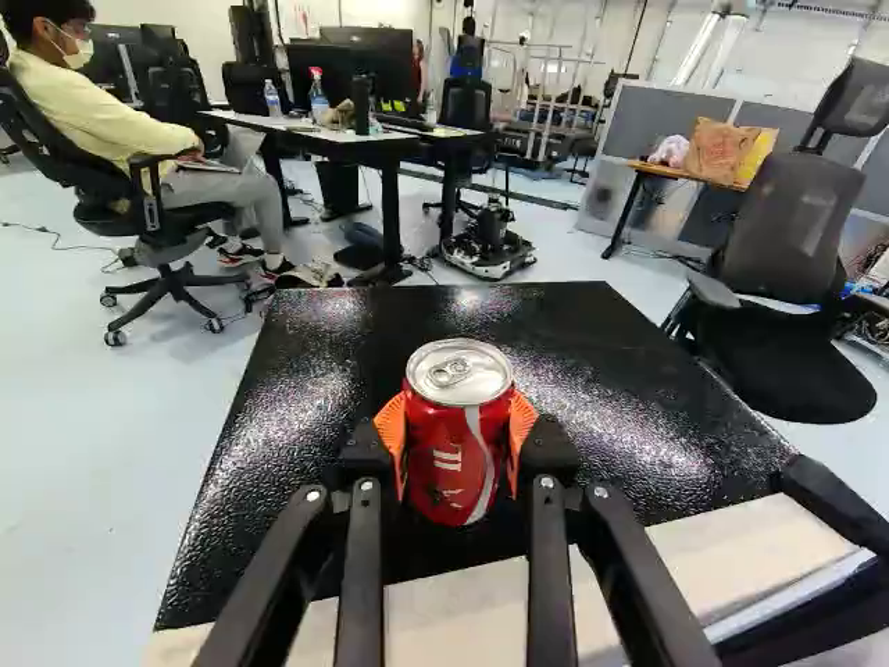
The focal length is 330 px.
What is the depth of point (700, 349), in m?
1.12
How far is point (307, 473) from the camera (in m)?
0.22
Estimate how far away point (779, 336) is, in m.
1.12
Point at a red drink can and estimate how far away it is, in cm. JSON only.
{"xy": [454, 450], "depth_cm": 17.1}
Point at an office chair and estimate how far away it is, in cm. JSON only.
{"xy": [792, 229], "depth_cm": 106.1}
